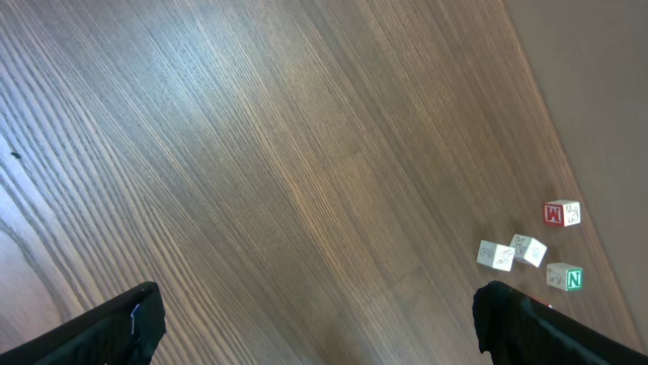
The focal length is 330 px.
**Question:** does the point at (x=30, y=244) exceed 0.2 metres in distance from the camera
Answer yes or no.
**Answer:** yes

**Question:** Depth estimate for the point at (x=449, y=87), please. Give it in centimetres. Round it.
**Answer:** 42

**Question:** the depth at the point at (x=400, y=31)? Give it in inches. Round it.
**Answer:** 16

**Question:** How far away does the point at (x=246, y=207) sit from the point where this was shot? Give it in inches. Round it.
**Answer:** 14

